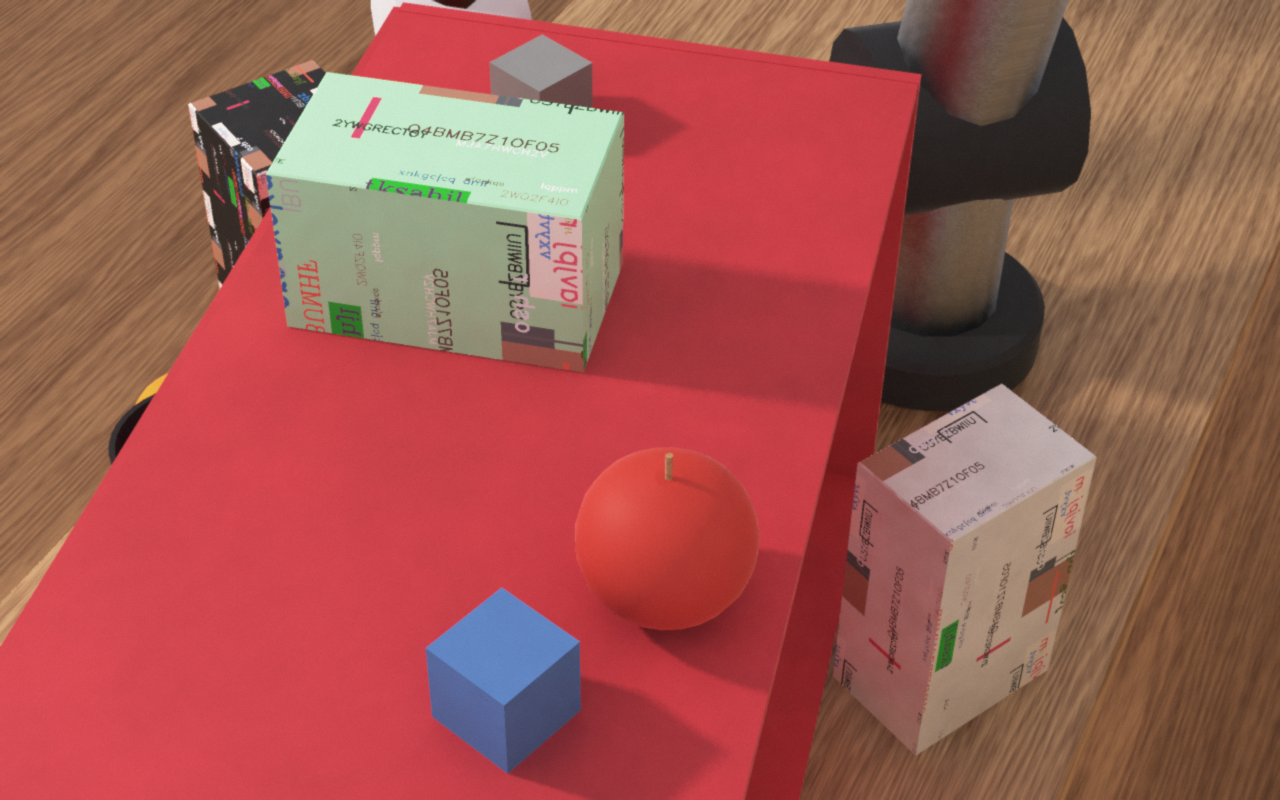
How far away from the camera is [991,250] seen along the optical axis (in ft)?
3.677

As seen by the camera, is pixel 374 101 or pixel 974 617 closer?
pixel 374 101

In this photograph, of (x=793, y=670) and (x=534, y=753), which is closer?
(x=534, y=753)

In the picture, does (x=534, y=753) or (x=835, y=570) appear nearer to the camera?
(x=534, y=753)

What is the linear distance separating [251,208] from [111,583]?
1.179ft

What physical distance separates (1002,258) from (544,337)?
0.441 metres

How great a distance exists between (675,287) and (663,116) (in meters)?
0.120

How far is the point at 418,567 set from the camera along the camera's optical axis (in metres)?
0.709

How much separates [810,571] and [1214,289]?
14.06 inches

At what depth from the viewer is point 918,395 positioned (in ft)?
3.759

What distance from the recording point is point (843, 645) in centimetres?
99.2

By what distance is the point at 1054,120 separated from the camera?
1.054 meters

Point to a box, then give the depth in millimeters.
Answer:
[450,219], 746 millimeters

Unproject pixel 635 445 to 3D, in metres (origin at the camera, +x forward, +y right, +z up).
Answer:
(0.755, -0.002, -0.017)

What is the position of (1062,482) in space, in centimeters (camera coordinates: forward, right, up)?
(91.0, 18.9, -3.7)

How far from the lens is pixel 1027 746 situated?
98.4cm

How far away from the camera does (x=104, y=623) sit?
0.688 meters

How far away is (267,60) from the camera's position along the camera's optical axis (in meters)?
2.841
